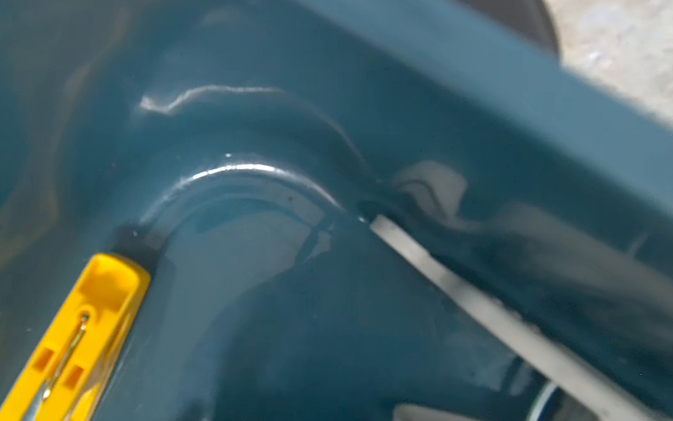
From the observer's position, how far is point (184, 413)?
9.9 cm

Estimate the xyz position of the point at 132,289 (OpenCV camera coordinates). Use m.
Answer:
(-0.046, 0.016, 0.091)

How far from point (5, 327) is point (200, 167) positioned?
0.183 feet

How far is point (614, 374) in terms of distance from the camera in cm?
8.7

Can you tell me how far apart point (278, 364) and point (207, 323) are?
19 millimetres

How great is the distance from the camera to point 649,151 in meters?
0.035

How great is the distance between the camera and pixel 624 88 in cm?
10.0

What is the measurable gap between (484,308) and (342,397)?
0.120ft

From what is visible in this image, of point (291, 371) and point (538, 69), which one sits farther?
point (291, 371)

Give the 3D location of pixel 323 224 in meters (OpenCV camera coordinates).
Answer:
(-0.004, 0.003, 0.097)

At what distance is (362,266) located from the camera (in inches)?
3.81

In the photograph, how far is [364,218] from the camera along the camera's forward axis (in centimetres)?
9.5

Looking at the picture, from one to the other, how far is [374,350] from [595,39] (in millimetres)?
80

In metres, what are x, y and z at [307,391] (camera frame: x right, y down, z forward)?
(-0.007, 0.039, 0.098)

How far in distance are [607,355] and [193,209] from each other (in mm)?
89

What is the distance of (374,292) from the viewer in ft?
0.318

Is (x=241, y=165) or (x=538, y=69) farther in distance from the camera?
(x=241, y=165)

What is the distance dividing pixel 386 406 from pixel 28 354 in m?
0.086

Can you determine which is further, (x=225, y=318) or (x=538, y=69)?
(x=225, y=318)

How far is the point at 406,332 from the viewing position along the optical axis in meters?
0.097

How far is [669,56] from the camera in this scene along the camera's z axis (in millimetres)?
99
